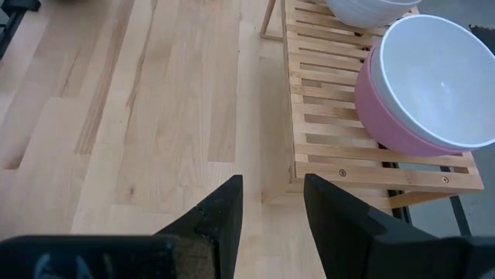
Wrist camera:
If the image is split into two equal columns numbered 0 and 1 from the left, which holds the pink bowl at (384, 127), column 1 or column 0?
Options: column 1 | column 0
column 1
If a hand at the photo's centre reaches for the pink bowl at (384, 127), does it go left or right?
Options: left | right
right
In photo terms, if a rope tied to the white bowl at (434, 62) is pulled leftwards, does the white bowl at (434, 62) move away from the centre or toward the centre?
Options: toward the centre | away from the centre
toward the centre
